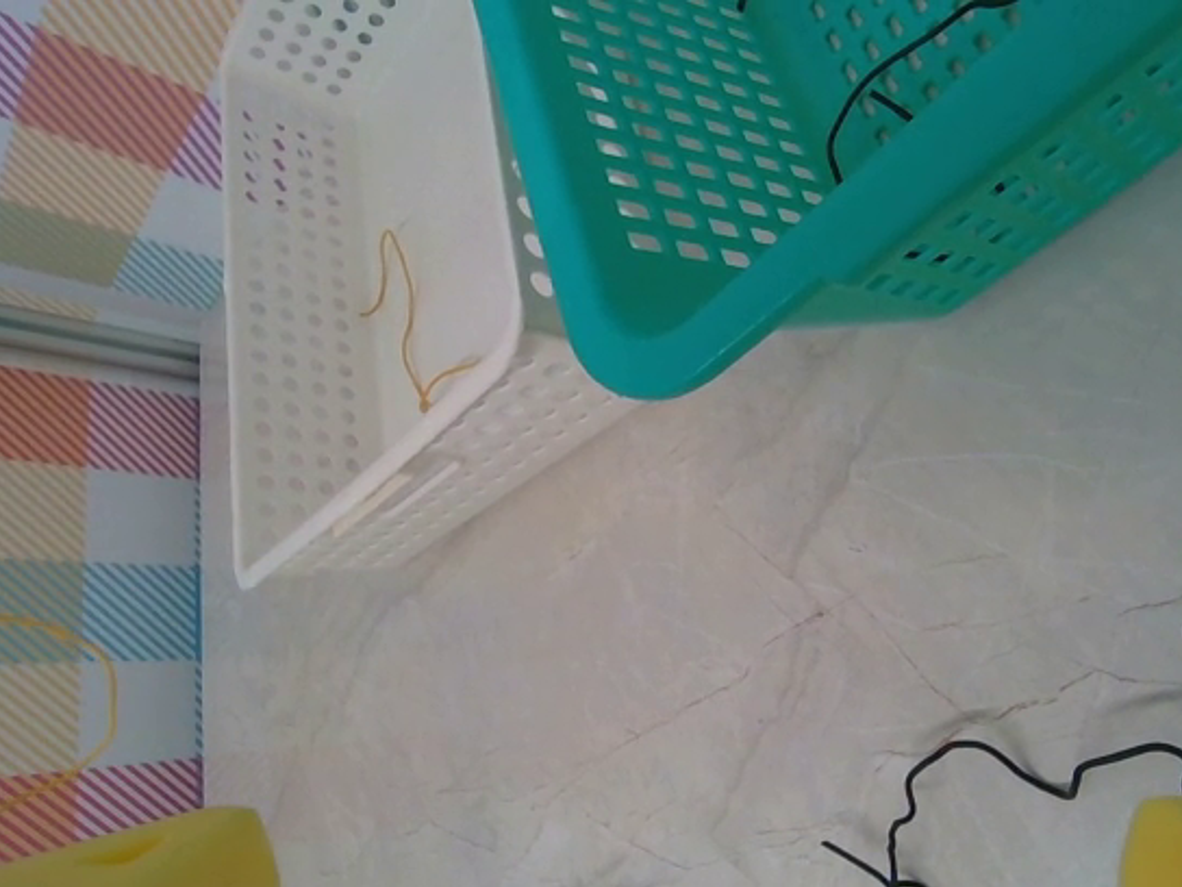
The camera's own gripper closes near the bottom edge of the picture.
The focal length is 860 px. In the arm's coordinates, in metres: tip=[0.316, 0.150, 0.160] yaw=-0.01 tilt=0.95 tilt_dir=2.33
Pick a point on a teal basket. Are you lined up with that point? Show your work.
Teal basket: pixel (670, 120)
Going straight down, the gripper lands at: (1144, 747)
Offset right in the picture: about -0.083 m
Offset up in the picture: about 0.167 m
Picture right, in the arm's axes = (cos(yaw), sin(yaw)) = (cos(-0.01), sin(-0.01)) = (1.000, -0.010)
Picture up, in the arm's axes = (-sin(yaw), cos(yaw)) = (0.010, 1.000)
Move = offset right * picture right + offset up * picture up = -0.083 * (1.000, -0.010) + 0.167 * (0.010, 1.000) = (-0.081, 0.168) m
Target = tip + move = (0.316, 0.150) + (-0.081, 0.168) = (0.235, 0.318) m
Distance to move = sqrt((-0.081)^2 + 0.168^2) = 0.187 m
Lined up (within 0.02 m)? 0.187 >= 0.02, so no
